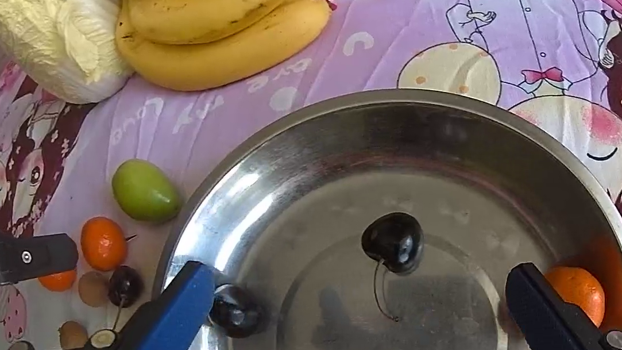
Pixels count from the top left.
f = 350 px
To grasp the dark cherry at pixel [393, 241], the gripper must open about 2.7 centimeters.
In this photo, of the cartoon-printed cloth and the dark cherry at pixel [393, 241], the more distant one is the cartoon-printed cloth.
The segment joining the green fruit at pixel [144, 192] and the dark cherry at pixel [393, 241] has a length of 15.0 centimeters.
